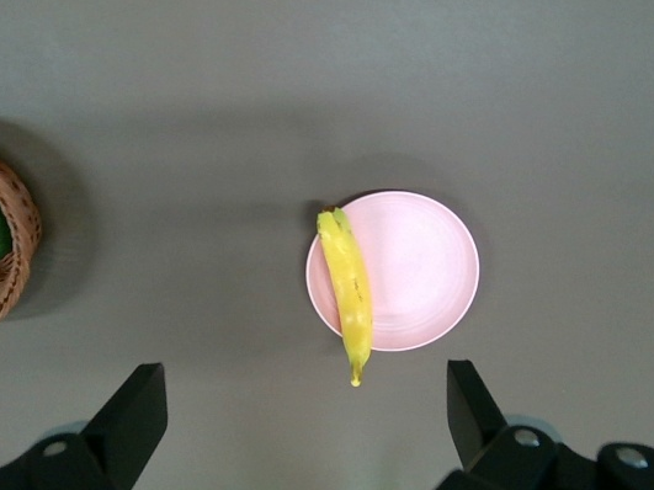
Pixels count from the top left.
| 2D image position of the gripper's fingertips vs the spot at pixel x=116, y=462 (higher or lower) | higher |
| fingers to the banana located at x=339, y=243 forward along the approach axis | 13.0 inches |
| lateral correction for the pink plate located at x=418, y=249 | right |
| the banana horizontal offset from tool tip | right: 0.6 inches |
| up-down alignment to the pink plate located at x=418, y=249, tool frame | down: 1.8 inches |
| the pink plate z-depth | 21.8 inches |
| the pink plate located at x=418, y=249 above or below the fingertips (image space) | above |
